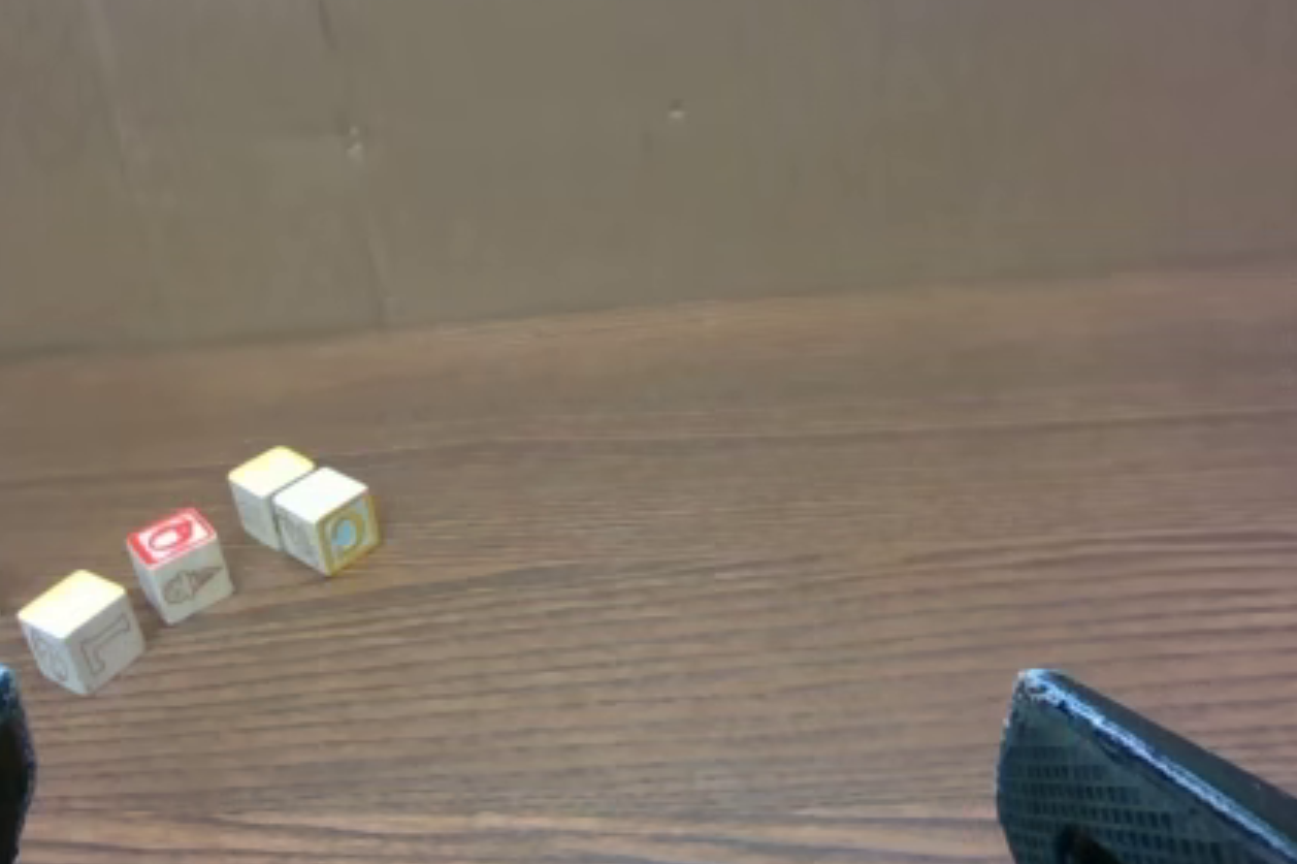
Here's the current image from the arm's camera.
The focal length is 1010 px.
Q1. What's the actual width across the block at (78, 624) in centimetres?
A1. 4.0 cm

